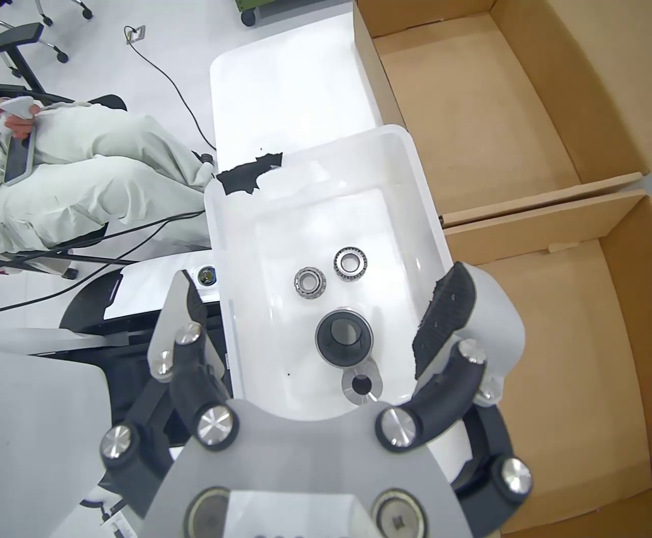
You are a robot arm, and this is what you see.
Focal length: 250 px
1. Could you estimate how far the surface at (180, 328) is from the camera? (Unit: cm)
~8.7 centimeters
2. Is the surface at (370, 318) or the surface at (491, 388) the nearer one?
The surface at (491, 388)
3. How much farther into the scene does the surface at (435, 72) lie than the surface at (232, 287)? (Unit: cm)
~8.6 centimeters
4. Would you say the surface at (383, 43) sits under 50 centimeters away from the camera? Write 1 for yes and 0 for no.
1
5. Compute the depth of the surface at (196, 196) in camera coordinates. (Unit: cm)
~67.0 centimeters
